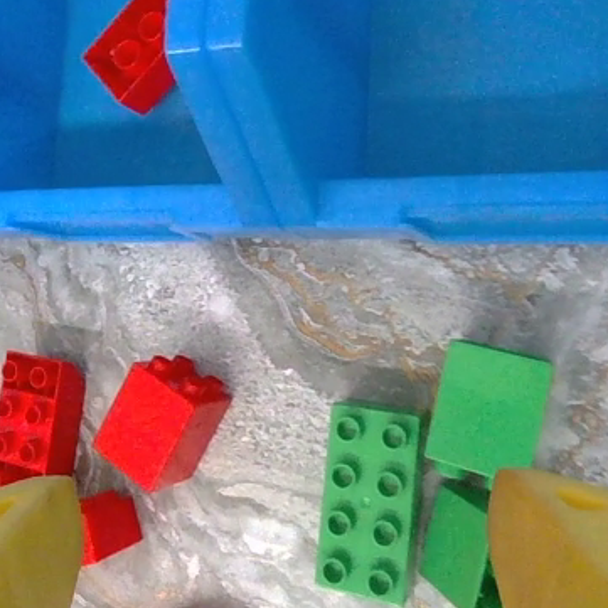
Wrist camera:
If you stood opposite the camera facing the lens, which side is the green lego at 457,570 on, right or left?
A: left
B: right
A
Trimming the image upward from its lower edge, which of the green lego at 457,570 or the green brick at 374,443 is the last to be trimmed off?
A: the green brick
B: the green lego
A
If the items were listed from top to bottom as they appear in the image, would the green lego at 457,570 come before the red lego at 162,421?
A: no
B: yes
A
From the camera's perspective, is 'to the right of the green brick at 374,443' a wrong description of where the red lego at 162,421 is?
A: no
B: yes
B
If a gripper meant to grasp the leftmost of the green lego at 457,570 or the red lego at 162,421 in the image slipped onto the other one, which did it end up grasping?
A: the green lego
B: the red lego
A
